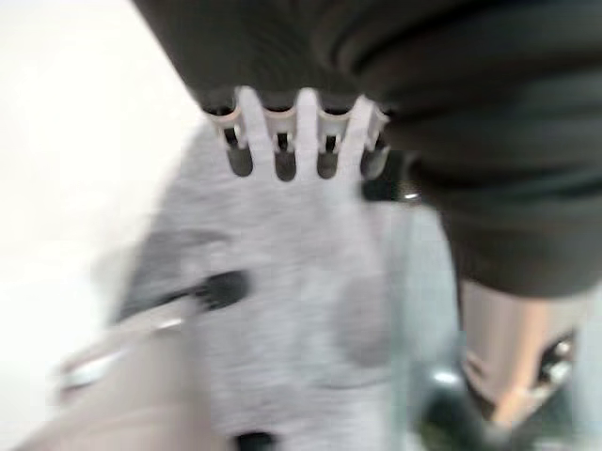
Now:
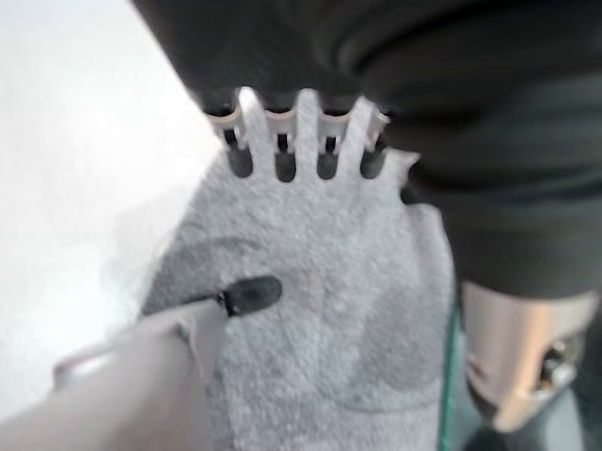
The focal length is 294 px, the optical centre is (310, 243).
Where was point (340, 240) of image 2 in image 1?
[307, 234]
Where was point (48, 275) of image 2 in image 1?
[14, 276]
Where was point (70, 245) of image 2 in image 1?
[36, 245]
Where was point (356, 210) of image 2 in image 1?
[320, 207]
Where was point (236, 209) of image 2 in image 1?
[207, 207]
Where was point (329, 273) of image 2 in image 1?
[298, 266]
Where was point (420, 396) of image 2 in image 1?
[381, 373]
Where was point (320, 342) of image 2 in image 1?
[290, 329]
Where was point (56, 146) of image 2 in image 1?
[17, 143]
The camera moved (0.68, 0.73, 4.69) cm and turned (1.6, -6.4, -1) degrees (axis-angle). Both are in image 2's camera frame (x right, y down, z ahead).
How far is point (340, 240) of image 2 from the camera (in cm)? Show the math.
In image 1: (307, 234)
Lens distortion: small
Corrected for the turn = (307, 234) rotated by (-1.6, 6.4, 1) degrees = (340, 242)
Shift in y = 242 - 240 = 2 px, too small to triangulate
Depth by eye ≈ 66.8 cm
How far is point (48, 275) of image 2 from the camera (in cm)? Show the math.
In image 1: (14, 276)
Lens distortion: small
Corrected for the turn = (14, 276) rotated by (-1.6, 6.4, 1) degrees = (72, 276)
Shift in x = 72 - 48 = 24 px
Pixels from centre = 72 - 310 = -238 px
Depth = (focal length × move right - pixels from centre × move ahead) / shift = (294 × 0.68 - (-238) × 4.69) / 24 = (199.92 - (-1116.22)) / 24 = 1316.14 / 24 = 54.8 cm
